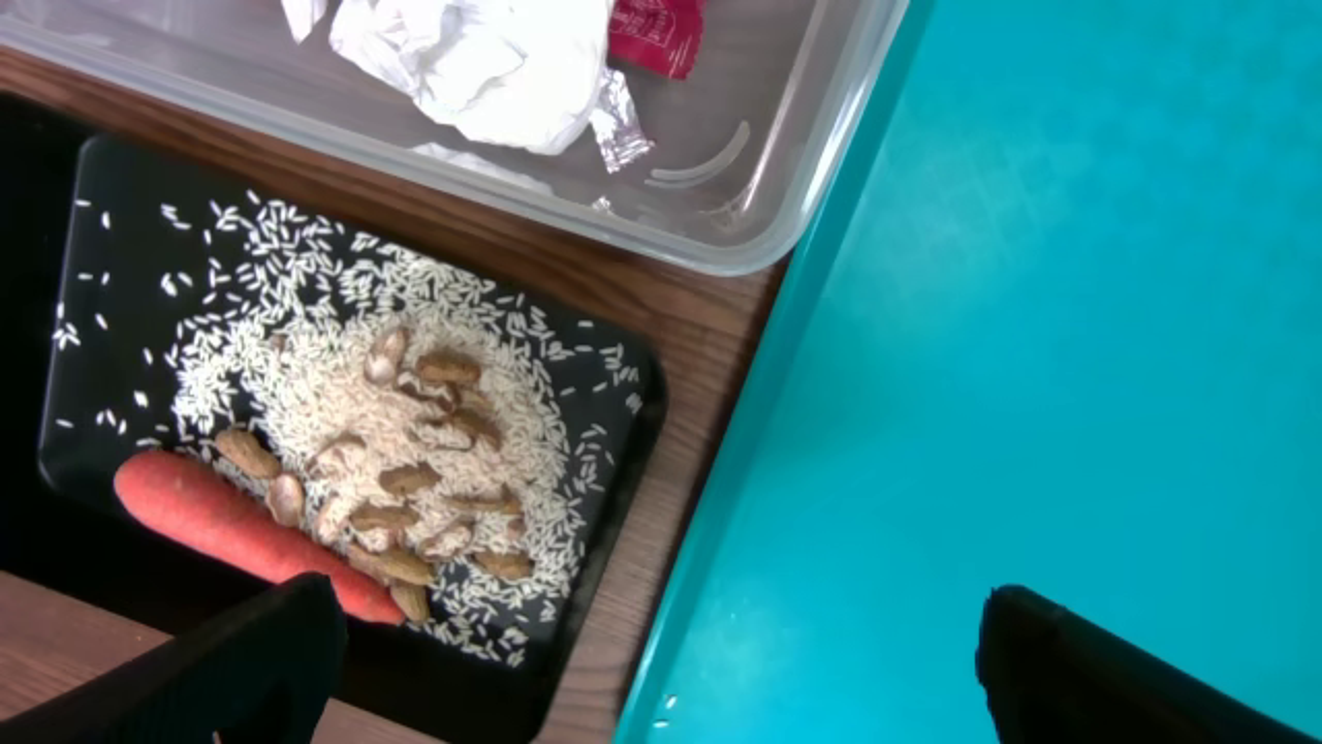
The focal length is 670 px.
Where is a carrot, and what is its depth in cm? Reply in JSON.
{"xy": [176, 497], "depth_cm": 27.8}
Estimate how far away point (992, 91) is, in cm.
23.5
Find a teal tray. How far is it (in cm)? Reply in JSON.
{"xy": [1029, 412], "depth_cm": 25.9}
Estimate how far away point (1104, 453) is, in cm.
26.0
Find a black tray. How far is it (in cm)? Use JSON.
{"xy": [465, 699], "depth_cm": 29.4}
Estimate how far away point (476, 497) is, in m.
0.28
